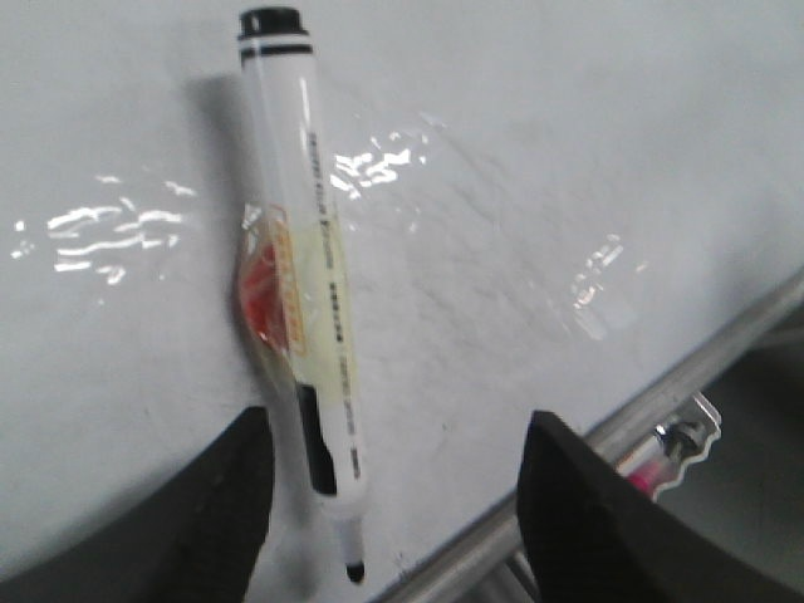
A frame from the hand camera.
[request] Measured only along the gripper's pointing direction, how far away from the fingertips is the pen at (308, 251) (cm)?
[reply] 3.5
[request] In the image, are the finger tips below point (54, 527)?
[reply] No.
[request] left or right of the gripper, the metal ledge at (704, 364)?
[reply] right
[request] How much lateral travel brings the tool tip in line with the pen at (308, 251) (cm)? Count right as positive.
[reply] -2.0
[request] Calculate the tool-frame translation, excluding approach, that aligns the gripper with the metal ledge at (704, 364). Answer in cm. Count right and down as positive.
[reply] 15.8, 8.4
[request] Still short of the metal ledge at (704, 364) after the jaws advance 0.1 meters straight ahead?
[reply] Yes.
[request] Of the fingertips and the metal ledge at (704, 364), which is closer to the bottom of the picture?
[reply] The fingertips.
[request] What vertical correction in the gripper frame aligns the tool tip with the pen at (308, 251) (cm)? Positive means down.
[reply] -2.8
